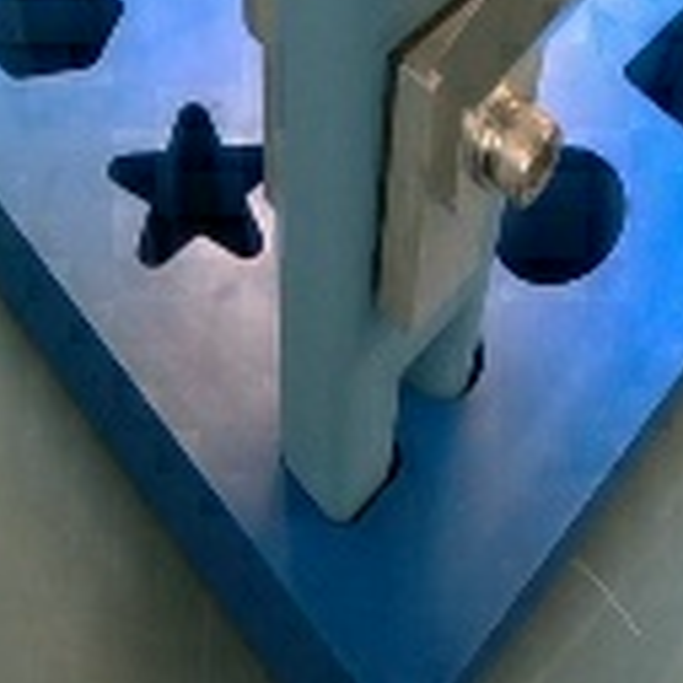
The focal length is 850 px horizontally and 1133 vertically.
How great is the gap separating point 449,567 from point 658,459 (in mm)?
107

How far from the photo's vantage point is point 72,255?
211 millimetres

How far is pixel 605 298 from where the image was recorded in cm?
22.3

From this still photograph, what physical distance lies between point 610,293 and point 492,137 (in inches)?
4.38

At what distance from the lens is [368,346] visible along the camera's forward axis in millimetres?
154

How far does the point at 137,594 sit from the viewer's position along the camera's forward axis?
0.227 m

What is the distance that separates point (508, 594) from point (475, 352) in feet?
0.161

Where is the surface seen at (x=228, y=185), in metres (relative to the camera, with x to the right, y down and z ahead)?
(-0.032, -0.033, 0.240)

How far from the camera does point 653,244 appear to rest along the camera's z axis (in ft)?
0.765

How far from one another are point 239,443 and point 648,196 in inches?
5.10

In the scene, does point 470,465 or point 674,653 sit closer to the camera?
point 470,465

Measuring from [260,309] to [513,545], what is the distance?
0.241 ft

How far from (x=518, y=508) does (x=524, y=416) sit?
0.063 feet

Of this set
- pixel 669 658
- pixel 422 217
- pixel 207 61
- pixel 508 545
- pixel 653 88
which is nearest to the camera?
pixel 422 217

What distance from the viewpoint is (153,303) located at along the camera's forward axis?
20.7 centimetres

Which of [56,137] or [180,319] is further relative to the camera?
[56,137]

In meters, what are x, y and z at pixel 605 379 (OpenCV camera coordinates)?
(0.065, 0.007, 0.211)

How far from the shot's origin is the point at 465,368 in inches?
7.82

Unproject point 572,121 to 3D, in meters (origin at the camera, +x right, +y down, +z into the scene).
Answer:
(0.068, -0.049, 0.253)

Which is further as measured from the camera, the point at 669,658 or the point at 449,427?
the point at 669,658

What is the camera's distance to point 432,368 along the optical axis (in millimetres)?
198

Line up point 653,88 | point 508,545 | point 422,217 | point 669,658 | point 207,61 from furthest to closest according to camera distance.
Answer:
point 653,88
point 207,61
point 669,658
point 508,545
point 422,217

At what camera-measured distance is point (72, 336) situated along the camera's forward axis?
21.9cm
